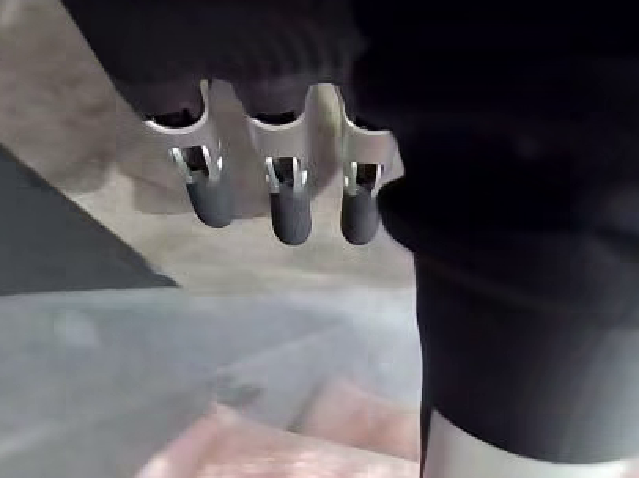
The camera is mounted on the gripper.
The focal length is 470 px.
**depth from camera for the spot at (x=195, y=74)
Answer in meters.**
The depth is 0.106 meters.

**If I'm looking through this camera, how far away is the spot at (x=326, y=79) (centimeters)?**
9.9 centimeters from the camera.

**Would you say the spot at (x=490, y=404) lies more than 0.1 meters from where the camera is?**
No

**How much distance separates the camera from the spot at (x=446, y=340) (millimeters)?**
Depth: 61 millimeters.

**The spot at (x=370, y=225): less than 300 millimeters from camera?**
Yes

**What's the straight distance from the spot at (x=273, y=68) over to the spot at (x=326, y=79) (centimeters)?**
roughly 1.1 centimeters

